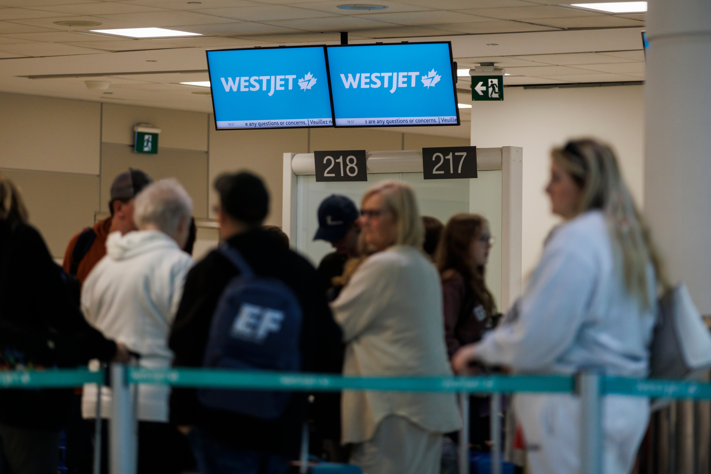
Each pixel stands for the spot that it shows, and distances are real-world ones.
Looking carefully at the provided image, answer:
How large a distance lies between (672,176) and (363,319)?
297cm

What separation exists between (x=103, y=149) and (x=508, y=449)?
66.7 ft

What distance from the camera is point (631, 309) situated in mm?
5285

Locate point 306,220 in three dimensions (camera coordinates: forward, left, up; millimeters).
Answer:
(16844, 425, 141)

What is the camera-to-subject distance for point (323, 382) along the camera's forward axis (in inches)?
217

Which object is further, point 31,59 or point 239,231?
point 31,59

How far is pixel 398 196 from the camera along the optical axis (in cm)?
684

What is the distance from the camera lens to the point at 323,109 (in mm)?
15172

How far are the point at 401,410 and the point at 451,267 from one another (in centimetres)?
182

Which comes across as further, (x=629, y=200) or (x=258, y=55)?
(x=258, y=55)

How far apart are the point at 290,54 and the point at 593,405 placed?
10182 mm

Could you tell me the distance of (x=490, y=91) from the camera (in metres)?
19.6

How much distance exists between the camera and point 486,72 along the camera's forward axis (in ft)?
63.7

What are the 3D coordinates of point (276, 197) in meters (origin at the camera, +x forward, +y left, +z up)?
(31.25, 1.26, 0.64)

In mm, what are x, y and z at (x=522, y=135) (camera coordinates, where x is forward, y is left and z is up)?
(20953, -1796, 1094)

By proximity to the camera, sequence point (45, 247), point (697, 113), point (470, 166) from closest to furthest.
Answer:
point (45, 247)
point (697, 113)
point (470, 166)

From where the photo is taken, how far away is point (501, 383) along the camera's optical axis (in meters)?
5.44

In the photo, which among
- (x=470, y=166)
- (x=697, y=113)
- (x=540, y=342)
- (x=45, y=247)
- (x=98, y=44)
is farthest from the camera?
(x=98, y=44)

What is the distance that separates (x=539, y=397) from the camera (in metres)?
5.43

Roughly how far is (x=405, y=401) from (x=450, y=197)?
369 inches

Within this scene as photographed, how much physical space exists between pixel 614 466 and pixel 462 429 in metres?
1.61

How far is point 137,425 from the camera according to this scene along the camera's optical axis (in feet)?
21.7

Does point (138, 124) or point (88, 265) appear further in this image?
point (138, 124)
